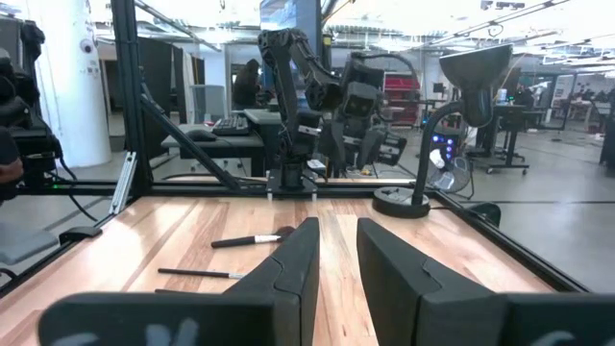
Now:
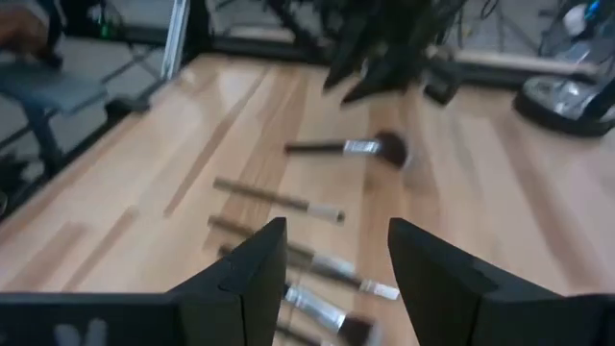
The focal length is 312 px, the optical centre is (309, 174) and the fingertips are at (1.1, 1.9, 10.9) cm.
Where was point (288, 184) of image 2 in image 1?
[214, 265]
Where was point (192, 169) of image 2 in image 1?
[138, 267]
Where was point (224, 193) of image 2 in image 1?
[166, 276]
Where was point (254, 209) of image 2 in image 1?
[189, 281]
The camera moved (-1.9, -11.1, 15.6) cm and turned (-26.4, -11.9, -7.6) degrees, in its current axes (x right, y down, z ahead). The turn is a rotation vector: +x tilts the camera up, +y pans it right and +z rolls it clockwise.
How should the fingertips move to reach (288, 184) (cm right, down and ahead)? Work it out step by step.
In image 1: (214, 265)
Lens distortion: small
With the camera's turn undone = (214, 265) rotated by (26.4, 11.9, 7.6) degrees = (282, 109)
Disparity in y = 109 − 184 = -75 px
Pixels from centre = 109 − 174 = -65 px
Depth = (focal length × move down − pixels from centre × move ahead) / disparity = (312 × (-11.1) − (-65) × 15.6) / (-75) = (-3463.2 − (-1014)) / (-75) = -2449.2 / (-75) = 32.7 cm
Right of the camera = (x − centre x) × depth / focal length = (288 − 309) × 32.7 / 312 = -2.2 cm
Down from the camera = (y − centre y) × depth / focal length = (184 − 174) × 32.7 / 312 = 1.0 cm
From the fingertips = (right, down, depth) − fingertips = (-2.2, 1.0, 32.7) − (1.1, 1.9, 10.9) = (-3.3, -0.9, 21.8) cm
Would closing now pinch that exact spot? no
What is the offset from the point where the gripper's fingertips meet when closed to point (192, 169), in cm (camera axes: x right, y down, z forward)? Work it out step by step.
In image 1: (138, 267)
Lens distortion: small
With the camera's turn undone = (138, 267) rotated by (26.4, 11.9, 7.6) degrees = (216, 101)
Disparity in y = 101 − 169 = -68 px
Pixels from centre = 101 − 174 = -73 px
Depth = (focal length × move down − pixels from centre × move ahead) / disparity = (312 × (-11.1) − (-73) × 15.6) / (-68) = (-3463.2 − (-1138.8)) / (-68) = -2324.4 / (-68) = 34.2 cm
Right of the camera = (x − centre x) × depth / focal length = (192 − 309) × 34.2 / 312 = -12.8 cm
Down from the camera = (y − centre y) × depth / focal length = (169 − 174) × 34.2 / 312 = -0.5 cm
From the fingertips = (right, down, depth) − fingertips = (-12.8, -0.5, 34.2) − (1.1, 1.9, 10.9) = (-13.9, -2.4, 23.3) cm
Would closing now pinch that exact spot? no
